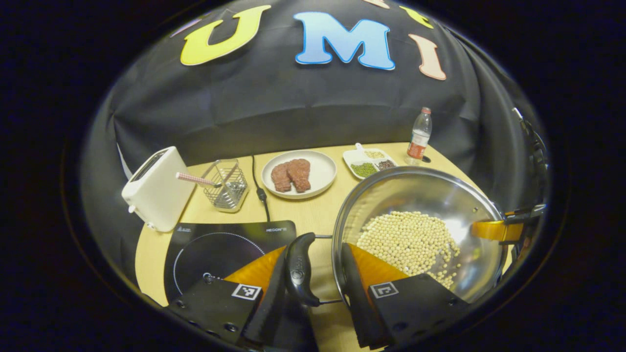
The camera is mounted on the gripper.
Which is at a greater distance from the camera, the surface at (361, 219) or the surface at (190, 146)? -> I'd go with the surface at (190, 146).
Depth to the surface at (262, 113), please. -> 0.460 m.
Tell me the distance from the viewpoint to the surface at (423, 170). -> Its depth is about 0.204 m.
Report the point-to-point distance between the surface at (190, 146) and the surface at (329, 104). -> The distance is about 0.569 m.
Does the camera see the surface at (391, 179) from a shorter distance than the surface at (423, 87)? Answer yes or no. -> Yes.
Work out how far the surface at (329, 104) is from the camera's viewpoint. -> 0.476 m or so.
